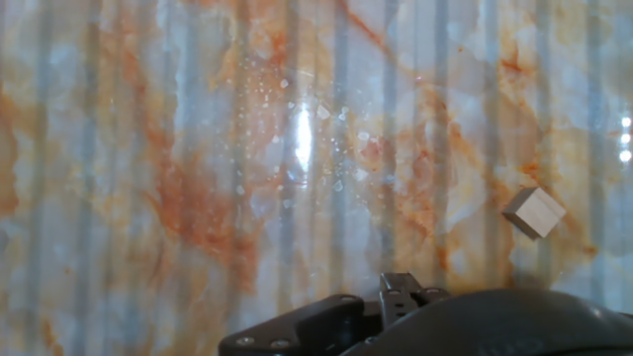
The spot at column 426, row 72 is 0.00 m above the tabletop.
